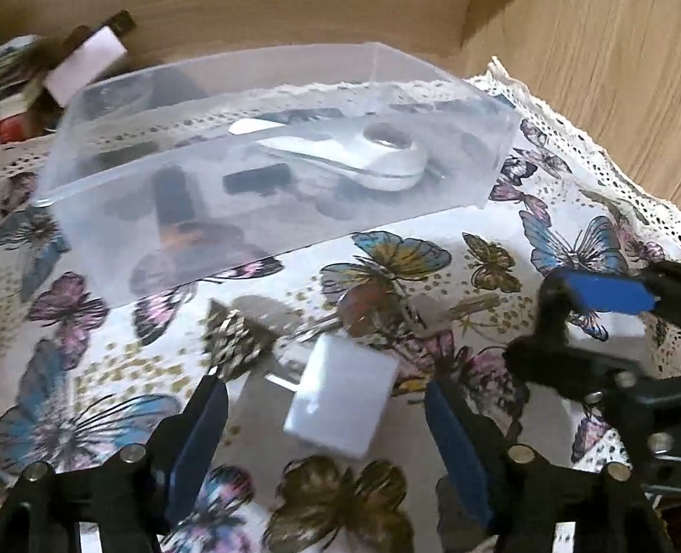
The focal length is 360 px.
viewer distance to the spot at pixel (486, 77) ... 393 millimetres
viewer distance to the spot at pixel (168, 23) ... 263 millimetres
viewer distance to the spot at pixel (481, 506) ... 63 millimetres
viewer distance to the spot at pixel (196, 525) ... 98 millimetres
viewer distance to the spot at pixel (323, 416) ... 108 millimetres
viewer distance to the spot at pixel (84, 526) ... 85 millimetres
